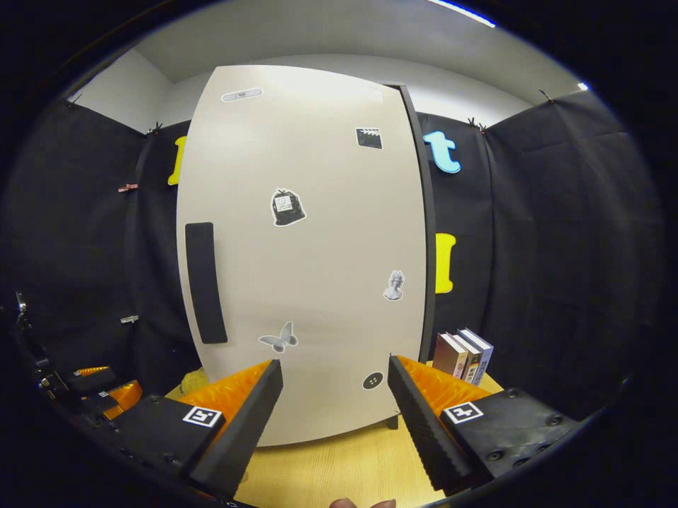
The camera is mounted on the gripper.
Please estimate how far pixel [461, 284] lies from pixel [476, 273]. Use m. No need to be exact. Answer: It comes to 0.11 metres.
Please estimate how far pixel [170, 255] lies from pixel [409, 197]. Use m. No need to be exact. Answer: It comes to 0.86 metres.
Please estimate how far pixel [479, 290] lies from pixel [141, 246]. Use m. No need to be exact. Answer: It comes to 1.61 metres.
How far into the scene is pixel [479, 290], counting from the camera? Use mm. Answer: Approximately 1031 millimetres.
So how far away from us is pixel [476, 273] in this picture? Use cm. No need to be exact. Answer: It's roughly 102 centimetres from the lens.
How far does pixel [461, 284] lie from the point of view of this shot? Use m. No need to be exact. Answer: Roughly 1.02 metres from the viewpoint.
